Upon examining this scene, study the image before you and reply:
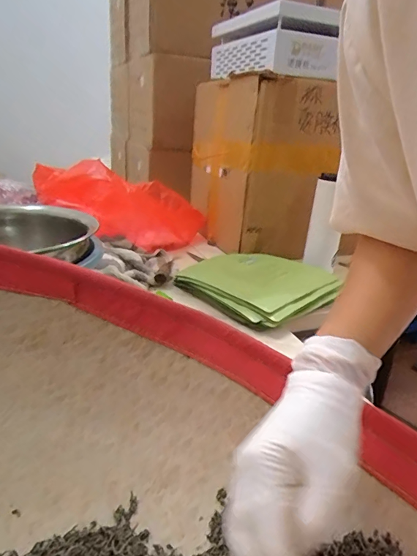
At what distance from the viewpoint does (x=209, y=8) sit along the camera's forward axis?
1.24 metres

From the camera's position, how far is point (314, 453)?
0.773 ft

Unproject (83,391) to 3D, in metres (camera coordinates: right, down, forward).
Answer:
(-0.130, 0.119, 0.426)

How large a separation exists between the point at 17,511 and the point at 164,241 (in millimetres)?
745

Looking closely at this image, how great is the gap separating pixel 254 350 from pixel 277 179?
1.935 feet

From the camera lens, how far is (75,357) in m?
0.44

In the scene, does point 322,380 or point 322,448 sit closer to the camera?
point 322,448

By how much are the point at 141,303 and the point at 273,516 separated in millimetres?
278

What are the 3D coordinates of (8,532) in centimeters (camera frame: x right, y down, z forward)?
(-15.7, 20.0, 32.1)

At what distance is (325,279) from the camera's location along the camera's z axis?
2.555 feet

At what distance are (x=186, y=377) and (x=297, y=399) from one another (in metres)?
0.20

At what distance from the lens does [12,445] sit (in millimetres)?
377

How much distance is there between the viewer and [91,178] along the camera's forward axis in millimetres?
873

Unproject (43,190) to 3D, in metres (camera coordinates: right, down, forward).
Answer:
(-0.345, -0.183, 0.857)

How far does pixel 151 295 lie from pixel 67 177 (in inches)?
21.19

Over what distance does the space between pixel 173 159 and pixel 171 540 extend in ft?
4.01

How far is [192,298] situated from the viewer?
29.26 inches

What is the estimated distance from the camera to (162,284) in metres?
0.82

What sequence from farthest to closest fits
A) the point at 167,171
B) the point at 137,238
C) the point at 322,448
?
the point at 167,171 > the point at 137,238 > the point at 322,448

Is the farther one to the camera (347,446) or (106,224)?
(106,224)

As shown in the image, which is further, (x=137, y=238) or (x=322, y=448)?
(x=137, y=238)

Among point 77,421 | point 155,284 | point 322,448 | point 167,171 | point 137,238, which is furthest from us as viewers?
point 167,171

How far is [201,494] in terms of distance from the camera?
1.175 feet
